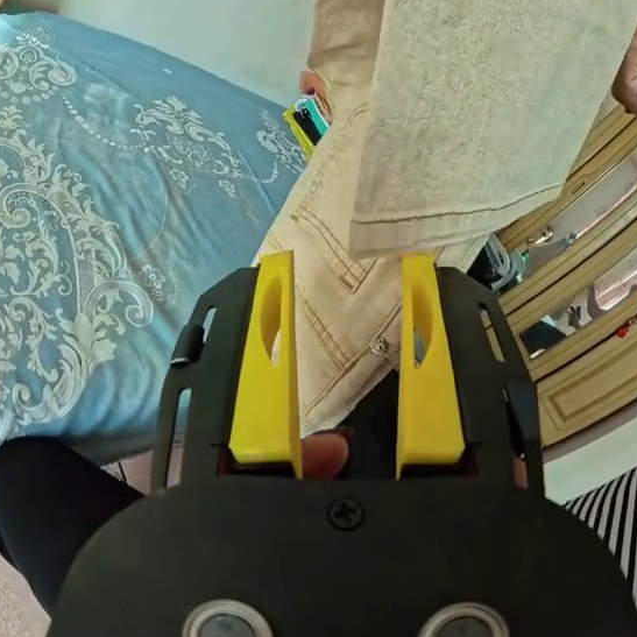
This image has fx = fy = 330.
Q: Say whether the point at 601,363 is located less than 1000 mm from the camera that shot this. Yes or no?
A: no
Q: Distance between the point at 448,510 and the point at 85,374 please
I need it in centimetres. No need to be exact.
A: 45 cm
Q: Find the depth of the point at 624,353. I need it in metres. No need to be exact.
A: 1.28 m
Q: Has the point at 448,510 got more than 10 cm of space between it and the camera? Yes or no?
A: no
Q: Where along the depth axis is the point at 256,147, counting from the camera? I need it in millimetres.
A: 977 mm
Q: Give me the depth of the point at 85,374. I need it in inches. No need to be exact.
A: 14 in
